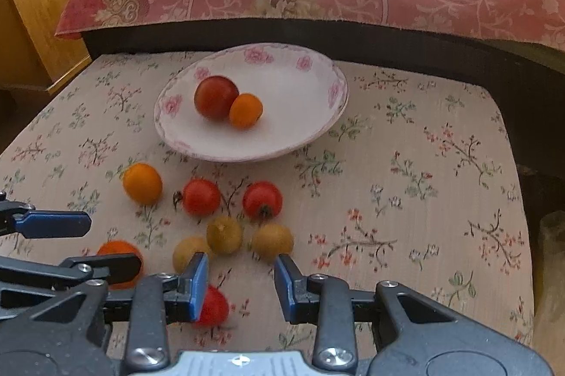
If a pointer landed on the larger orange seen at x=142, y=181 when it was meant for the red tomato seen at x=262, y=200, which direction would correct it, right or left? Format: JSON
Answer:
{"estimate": "right"}
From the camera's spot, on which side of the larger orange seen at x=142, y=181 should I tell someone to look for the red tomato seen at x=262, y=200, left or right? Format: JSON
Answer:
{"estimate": "right"}
